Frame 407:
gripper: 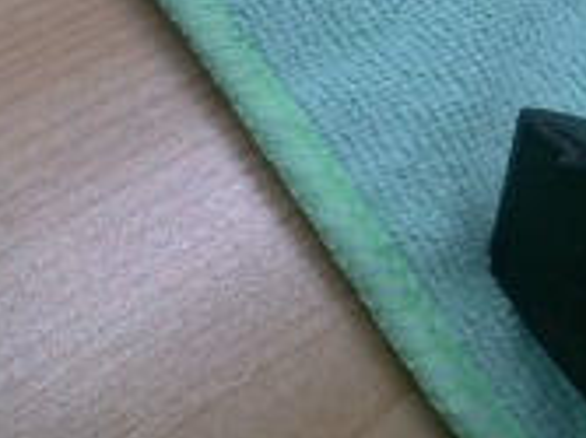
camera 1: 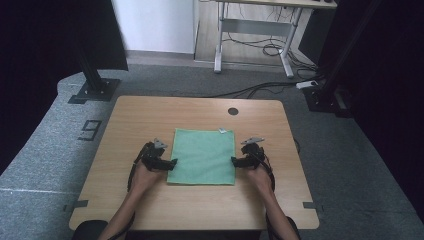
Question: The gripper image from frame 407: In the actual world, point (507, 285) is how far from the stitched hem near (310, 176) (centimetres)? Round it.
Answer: 3 centimeters

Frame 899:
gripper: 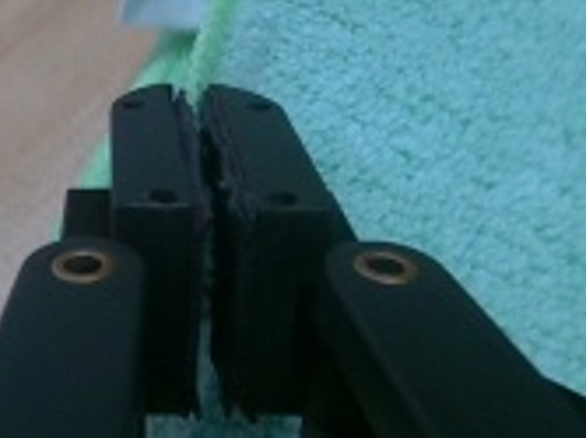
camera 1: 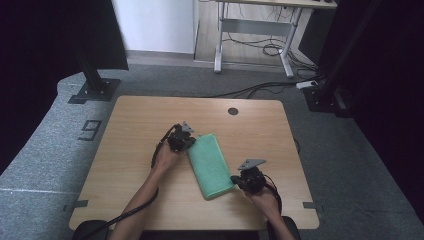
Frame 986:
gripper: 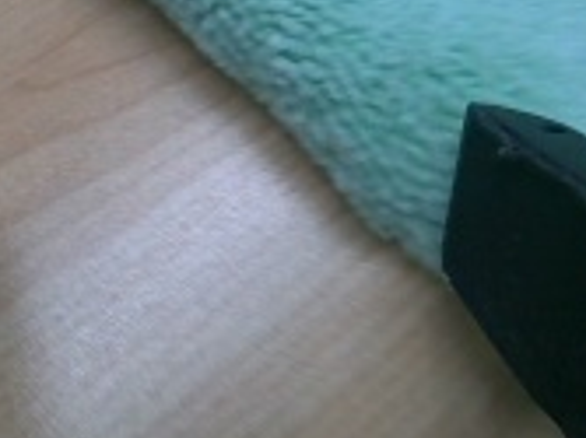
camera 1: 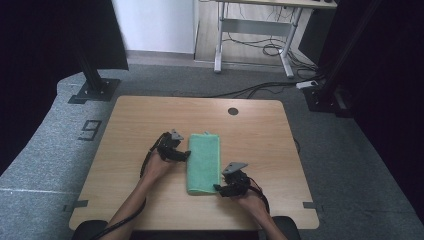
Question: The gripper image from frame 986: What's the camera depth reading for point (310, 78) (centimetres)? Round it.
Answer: 11 centimeters

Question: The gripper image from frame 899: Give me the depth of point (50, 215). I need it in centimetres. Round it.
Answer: 13 centimeters

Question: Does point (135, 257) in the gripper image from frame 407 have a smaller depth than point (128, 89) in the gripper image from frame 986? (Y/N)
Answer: Y

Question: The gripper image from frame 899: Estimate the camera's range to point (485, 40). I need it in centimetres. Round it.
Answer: 14 centimeters

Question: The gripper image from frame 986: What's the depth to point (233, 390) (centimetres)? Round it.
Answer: 11 centimeters

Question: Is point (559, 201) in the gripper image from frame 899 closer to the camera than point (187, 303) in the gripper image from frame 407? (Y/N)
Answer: N

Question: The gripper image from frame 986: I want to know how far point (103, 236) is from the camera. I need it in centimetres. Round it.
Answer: 12 centimeters

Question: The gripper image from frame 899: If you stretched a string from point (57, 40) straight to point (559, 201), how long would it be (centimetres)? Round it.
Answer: 9 centimeters

